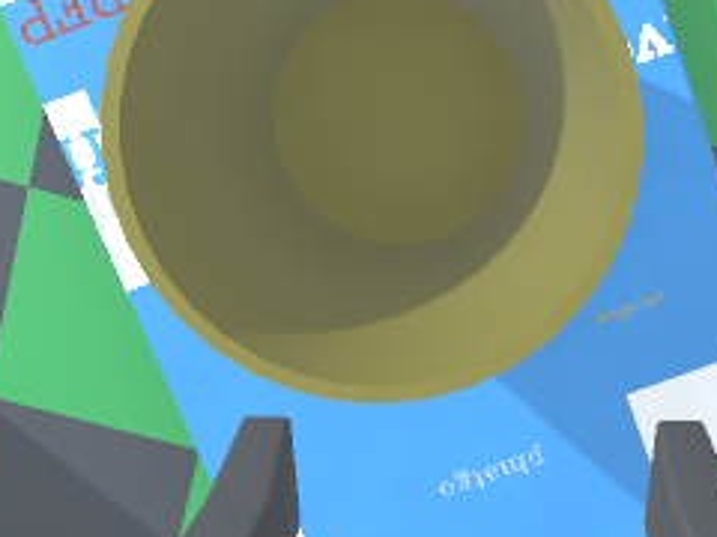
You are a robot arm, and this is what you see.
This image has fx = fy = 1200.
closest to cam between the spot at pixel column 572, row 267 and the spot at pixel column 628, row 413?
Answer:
The spot at pixel column 572, row 267
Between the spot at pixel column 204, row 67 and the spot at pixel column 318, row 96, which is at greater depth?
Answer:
The spot at pixel column 318, row 96
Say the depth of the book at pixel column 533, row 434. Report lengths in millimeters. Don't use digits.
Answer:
Two hundred seventy-seven millimetres
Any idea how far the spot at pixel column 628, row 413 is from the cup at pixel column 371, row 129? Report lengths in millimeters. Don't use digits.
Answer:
Eighty-eight millimetres
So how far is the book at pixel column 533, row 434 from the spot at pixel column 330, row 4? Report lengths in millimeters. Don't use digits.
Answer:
One hundred seven millimetres
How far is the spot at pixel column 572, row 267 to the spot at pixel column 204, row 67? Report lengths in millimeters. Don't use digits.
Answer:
Seventy-seven millimetres
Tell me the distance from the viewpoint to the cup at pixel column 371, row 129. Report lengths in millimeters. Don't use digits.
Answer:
Two hundred sixty-five millimetres
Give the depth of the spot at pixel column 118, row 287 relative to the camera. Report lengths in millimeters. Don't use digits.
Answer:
Two hundred ninety-five millimetres
